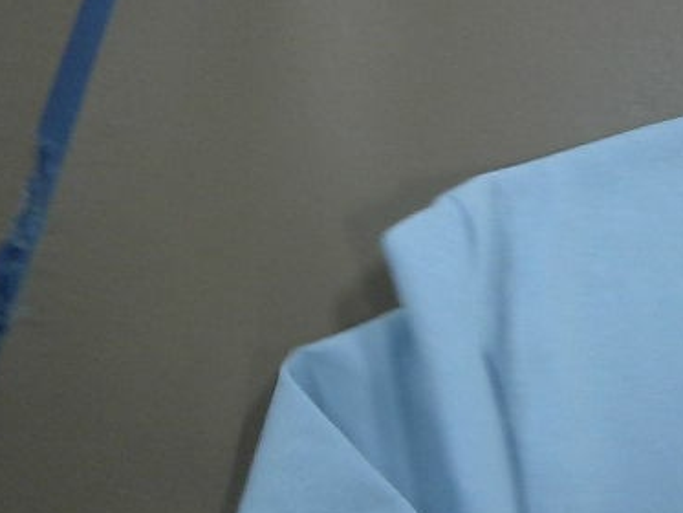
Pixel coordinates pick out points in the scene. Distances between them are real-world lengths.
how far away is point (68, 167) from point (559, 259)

143 mm

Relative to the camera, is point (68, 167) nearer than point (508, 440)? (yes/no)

no

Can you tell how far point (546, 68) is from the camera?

277 mm

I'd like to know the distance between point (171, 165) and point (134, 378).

64 mm

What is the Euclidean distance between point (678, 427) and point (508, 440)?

53 mm

